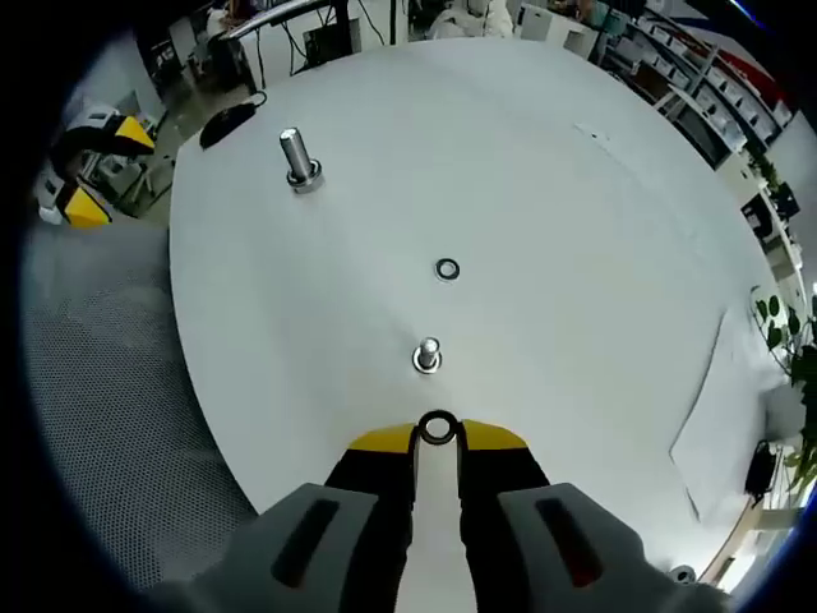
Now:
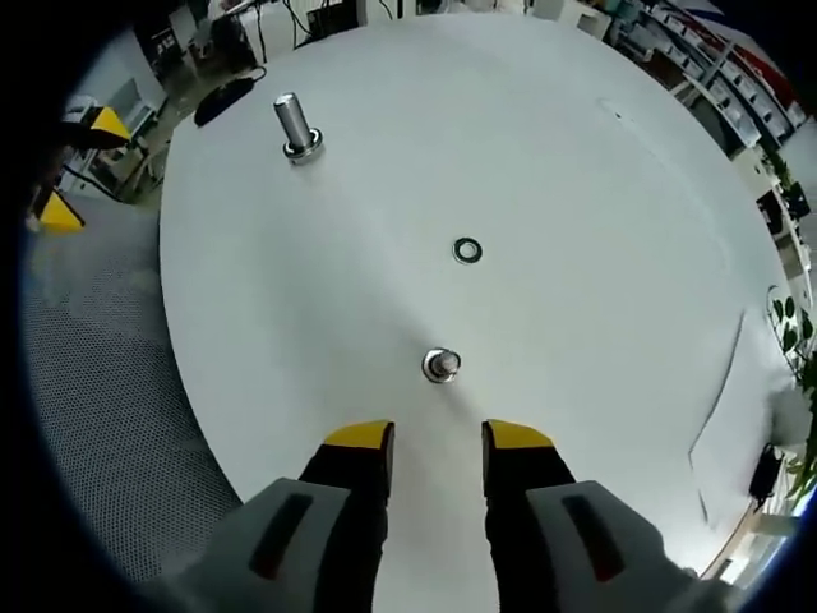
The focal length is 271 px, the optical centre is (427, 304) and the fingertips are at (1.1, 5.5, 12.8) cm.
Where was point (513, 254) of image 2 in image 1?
[490, 270]
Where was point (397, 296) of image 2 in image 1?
[388, 307]
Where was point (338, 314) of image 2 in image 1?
[338, 323]
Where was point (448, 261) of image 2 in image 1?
[431, 278]
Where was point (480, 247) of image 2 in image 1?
[458, 266]
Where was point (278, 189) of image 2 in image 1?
[280, 214]
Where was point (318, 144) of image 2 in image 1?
[318, 174]
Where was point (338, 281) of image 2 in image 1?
[337, 296]
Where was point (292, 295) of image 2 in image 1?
[297, 308]
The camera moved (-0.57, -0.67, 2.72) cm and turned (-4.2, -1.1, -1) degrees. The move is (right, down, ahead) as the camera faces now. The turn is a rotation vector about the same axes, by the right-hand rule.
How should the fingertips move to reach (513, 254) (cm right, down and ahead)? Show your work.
Same point in image 1: (490, 270)
Lens distortion: too large to triangulate
Estimated depth ≈ 17.9 cm
Right of the camera ≈ 6.0 cm
Down from the camera ≈ -3.5 cm
Offset = (right, down, depth) - fingertips = (6.0, -3.5, 17.9) - (1.1, 5.5, 12.8) = (4.9, -9.0, 5.1) cm
If I closed now, would that point be between the fingertips? no
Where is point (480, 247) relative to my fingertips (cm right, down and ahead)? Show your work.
Same point in image 1: (458, 266)
Lens distortion: too large to triangulate
Estimated depth ≈ 17.8 cm
Right of the camera ≈ 3.6 cm
Down from the camera ≈ -3.9 cm
Offset = (right, down, depth) - fingertips = (3.6, -3.9, 17.8) - (1.1, 5.5, 12.8) = (2.5, -9.4, 5.0) cm
If I closed now, would that point be between the fingertips? no
